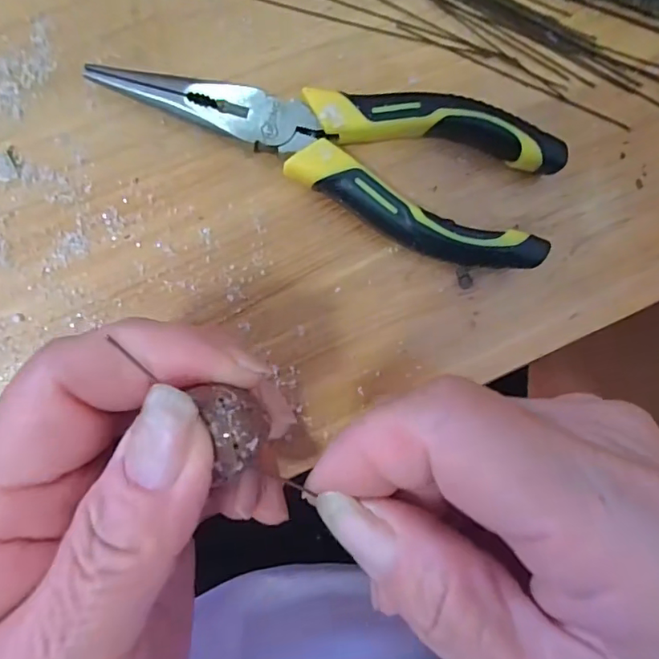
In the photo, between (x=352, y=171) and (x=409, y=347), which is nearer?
(x=352, y=171)

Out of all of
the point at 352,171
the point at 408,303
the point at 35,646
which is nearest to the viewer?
the point at 35,646

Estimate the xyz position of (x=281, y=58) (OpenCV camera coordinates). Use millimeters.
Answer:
(-17, -95, 176)

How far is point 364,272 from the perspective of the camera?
0.184m

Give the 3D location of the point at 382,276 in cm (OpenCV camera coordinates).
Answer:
(2.0, -2.0, 18.5)

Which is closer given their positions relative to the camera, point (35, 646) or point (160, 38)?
point (35, 646)

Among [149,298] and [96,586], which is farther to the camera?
[149,298]

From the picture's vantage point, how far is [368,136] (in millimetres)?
171

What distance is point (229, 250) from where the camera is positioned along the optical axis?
0.578 feet

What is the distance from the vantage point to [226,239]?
0.176 meters

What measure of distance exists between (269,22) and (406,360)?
13.0 cm

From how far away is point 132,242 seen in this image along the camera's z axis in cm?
17.1

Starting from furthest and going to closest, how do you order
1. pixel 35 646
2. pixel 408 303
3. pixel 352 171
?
pixel 408 303, pixel 352 171, pixel 35 646

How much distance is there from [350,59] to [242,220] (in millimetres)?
70

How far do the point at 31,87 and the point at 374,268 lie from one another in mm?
129

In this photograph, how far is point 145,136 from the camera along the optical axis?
170mm

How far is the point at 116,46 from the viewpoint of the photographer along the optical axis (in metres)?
0.168

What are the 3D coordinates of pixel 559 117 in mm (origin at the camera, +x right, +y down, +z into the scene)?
(90, -83, 195)

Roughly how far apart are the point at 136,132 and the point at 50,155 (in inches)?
1.13

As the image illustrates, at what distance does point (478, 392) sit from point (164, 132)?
5.34 inches

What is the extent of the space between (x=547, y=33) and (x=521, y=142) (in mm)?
53

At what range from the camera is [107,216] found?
16.9cm

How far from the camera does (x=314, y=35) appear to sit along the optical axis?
178 mm
